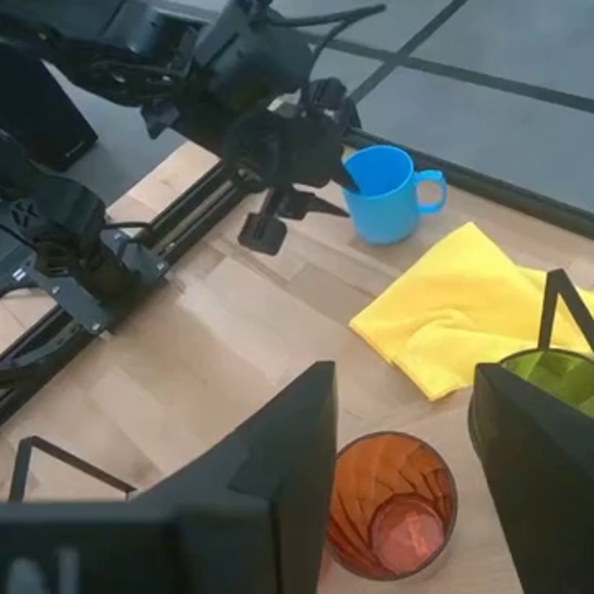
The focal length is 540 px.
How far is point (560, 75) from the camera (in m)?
2.315
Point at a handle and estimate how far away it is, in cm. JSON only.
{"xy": [428, 175], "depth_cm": 65.0}
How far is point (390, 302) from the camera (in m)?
0.598
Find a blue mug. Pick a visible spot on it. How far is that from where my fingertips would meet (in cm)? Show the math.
Where the fingertips would meet: at (418, 390), depth ≈ 10.9 cm
Blue mug: at (388, 207), depth ≈ 60.9 cm
Ahead = object depth − fingertip depth = 60.9 − 10.9 = 50.0 cm
Right of the fingertips ≈ 1.5 cm
Down from the fingertips ≈ -12.1 cm
Straight-line distance = √(ahead² + right² + down²) = √(50.0² + 1.5² + (-12.1)²) = 51.5 cm
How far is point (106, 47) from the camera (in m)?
0.398
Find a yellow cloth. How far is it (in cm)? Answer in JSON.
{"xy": [454, 315], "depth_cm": 56.5}
